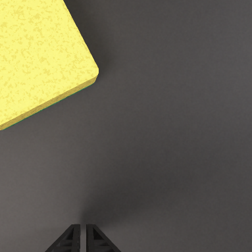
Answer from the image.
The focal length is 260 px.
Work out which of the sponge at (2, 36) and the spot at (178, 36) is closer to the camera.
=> Looks like the sponge at (2, 36).
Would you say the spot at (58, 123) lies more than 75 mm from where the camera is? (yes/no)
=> yes
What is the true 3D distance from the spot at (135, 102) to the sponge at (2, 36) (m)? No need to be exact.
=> About 0.09 m, straight-line.
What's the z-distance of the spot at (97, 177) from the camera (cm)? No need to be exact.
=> 17 cm.
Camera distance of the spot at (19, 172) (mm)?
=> The spot at (19, 172) sits about 164 mm away.
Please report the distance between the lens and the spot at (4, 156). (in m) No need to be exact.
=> The depth is 0.16 m.
